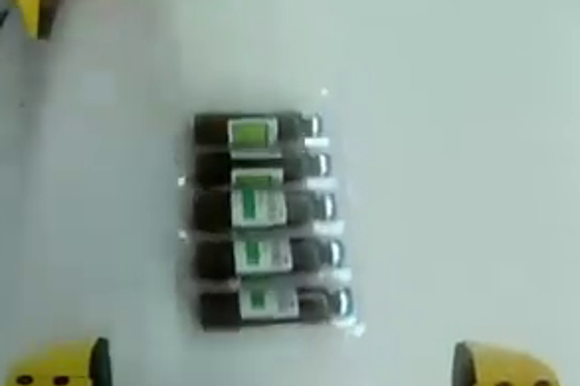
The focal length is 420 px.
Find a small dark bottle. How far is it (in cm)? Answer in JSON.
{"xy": [262, 254], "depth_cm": 18.7}
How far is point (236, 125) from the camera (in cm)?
22.0
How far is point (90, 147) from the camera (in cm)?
21.8
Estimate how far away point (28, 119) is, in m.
0.220
